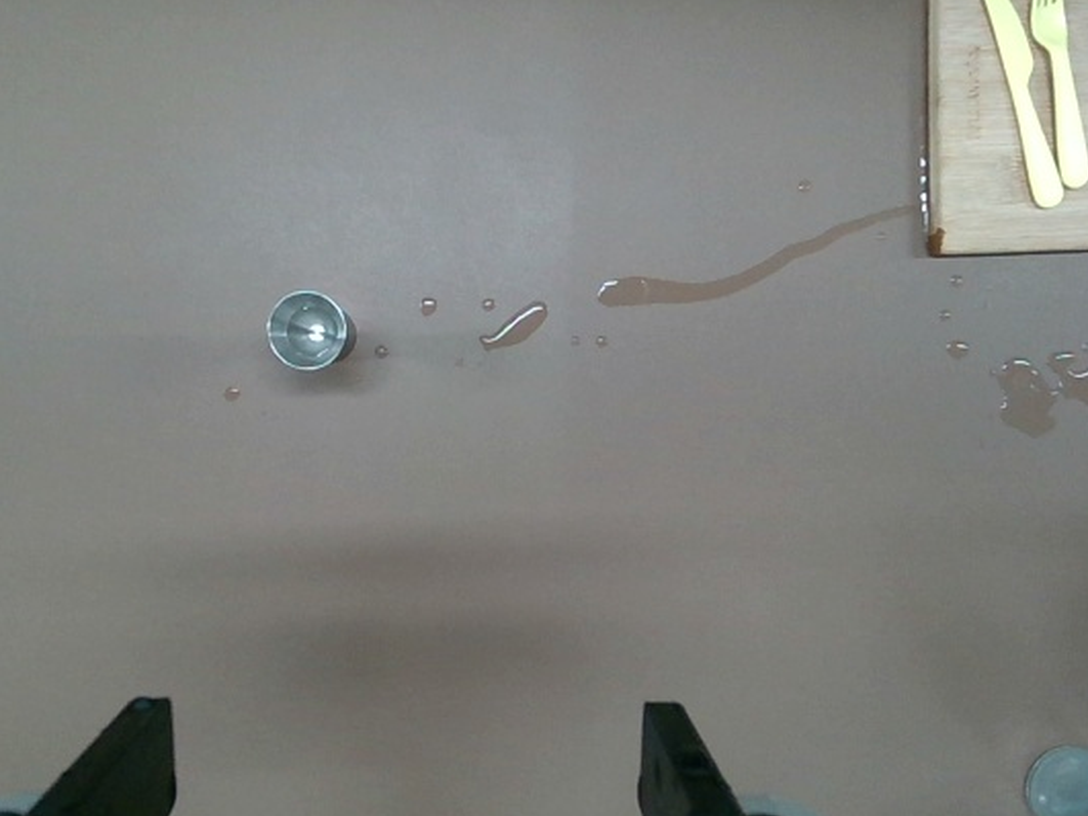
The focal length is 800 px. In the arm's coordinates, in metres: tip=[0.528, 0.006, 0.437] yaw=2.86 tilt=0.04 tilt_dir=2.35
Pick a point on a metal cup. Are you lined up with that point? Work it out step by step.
Metal cup: pixel (312, 333)
Spot straight below the gripper: (428, 434)
Gap right in the image ≈ -0.077 m
Gap up in the image ≈ 0.078 m
Image right, in the arm's axes = (cos(yaw), sin(yaw)) = (cos(2.86), sin(2.86)) = (-0.961, 0.278)
Image up, in the arm's axes = (-sin(yaw), cos(yaw)) = (-0.278, -0.961)
Move = gap right × image right + gap up × image up = -0.077 × (-0.961, 0.278) + 0.078 × (-0.278, -0.961) = (0.052, -0.096) m
Goal = tip + move = (0.528, 0.006) + (0.052, -0.096) = (0.580, -0.090) m
Distance to move = √(0.052² + (-0.096)²) = 0.109 m
Lined up (within 0.02 m)? 0.109 ≥ 0.02, so no
